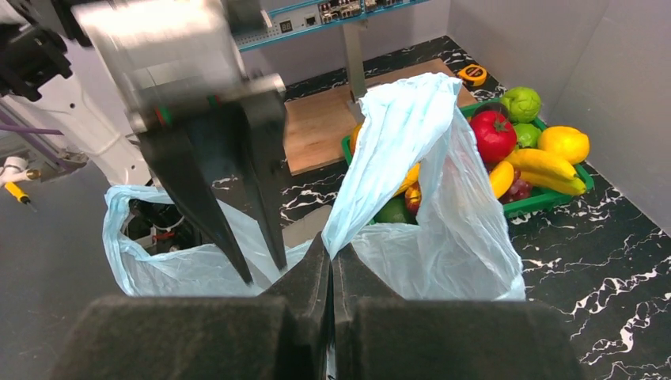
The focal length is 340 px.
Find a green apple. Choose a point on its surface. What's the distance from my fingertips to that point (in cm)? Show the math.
Where the fingertips would meet: at (331, 237), depth ~ 14.9 cm
Green apple: at (521, 99), depth ~ 61.0 cm
Ahead = object depth - fingertip depth = 61.0 - 14.9 = 46.1 cm
Right of the fingertips ~ 33.3 cm
Down from the fingertips ~ -18.8 cm
Distance = sqrt(ahead**2 + right**2 + down**2) = sqrt(46.1**2 + 33.3**2 + (-18.8)**2) = 59.9 cm
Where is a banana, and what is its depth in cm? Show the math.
Position in the image: (529, 160)
Opposite edges: (509, 156), (575, 169)
Span in the image = sqrt((575 - 509)**2 + (169 - 156)**2) = 67 px
Actual span ~ 10.0 cm
Depth = focal length * actual span / span in the image = 340 * 10.0 / 67 = 50.7 cm
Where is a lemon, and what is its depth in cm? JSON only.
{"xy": [562, 140], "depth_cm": 54.0}
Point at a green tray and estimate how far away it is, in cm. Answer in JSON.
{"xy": [544, 199], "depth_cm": 54.1}
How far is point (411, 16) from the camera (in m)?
0.87
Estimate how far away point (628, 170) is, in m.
0.57
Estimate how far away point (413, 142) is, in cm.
13.3
